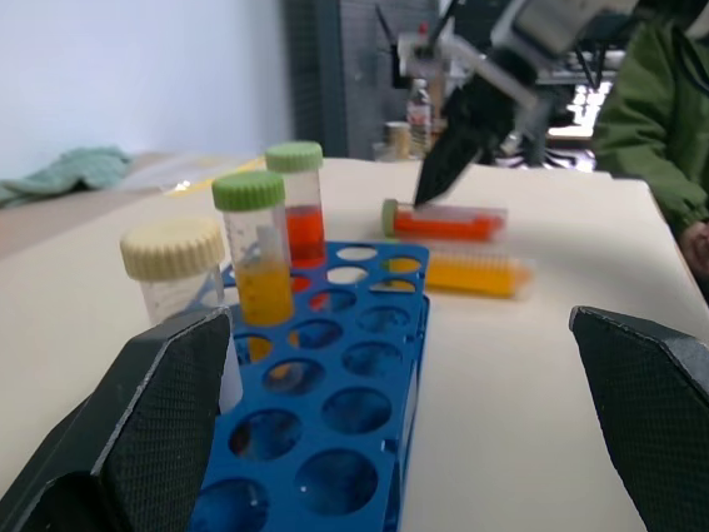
The green jacket at x=682, y=142 sits deeper in the scene than the rack at x=330, y=442, by 28.5 inches.
Pixel x=484, y=269 sits deeper in the scene than pixel x=649, y=461, by 11.1 inches.
Pixel x=144, y=215 sits deeper in the scene than pixel x=424, y=210, by 4.7 inches.
Pixel x=193, y=173 sits deeper in the scene than pixel x=450, y=334, by 16.5 inches.
Relative to the camera, pixel x=615, y=428 sits at a depth of 3.2 inches.
